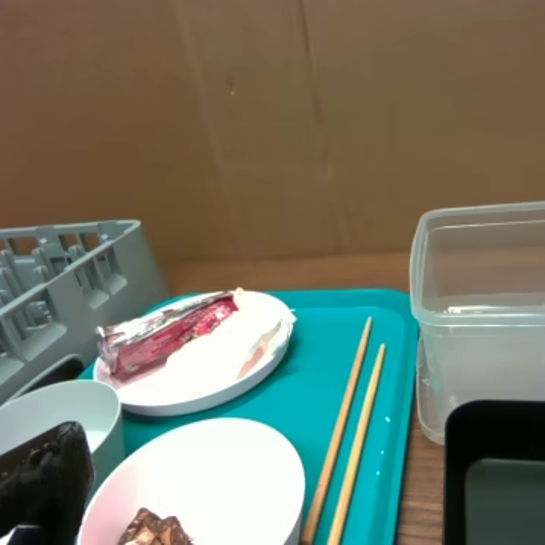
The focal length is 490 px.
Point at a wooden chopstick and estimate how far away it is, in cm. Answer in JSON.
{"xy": [377, 371], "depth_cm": 40.5}
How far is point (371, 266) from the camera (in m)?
0.605
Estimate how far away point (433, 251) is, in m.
0.437
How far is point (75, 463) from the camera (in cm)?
8.9
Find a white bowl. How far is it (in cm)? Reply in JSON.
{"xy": [214, 475], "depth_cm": 31.9}
